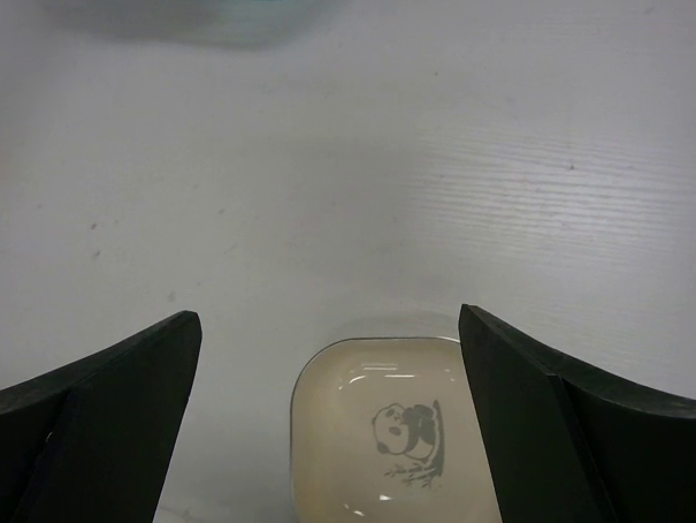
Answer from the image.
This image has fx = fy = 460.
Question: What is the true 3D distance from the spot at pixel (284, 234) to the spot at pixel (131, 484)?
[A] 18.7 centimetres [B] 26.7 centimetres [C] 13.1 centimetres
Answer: B

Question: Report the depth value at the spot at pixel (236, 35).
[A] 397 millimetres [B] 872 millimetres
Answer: A

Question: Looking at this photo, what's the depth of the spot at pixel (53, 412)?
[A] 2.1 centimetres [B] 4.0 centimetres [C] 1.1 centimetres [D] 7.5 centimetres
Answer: D

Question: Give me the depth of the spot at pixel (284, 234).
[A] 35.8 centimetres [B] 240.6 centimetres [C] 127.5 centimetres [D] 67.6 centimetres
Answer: A

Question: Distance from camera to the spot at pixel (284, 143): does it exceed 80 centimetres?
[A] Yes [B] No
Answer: B

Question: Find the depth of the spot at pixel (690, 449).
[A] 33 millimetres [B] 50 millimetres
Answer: B

